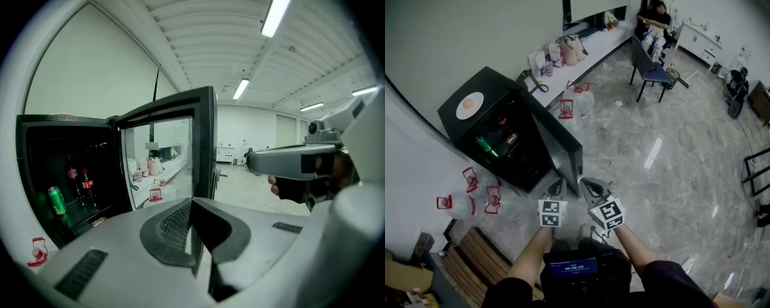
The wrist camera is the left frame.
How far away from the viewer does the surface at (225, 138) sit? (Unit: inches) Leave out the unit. 160.1
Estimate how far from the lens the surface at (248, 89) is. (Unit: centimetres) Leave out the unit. 262.4
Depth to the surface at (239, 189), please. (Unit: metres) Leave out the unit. 1.916
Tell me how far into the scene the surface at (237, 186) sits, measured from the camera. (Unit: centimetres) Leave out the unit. 209.5
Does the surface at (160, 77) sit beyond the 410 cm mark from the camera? no
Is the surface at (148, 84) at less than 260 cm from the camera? yes
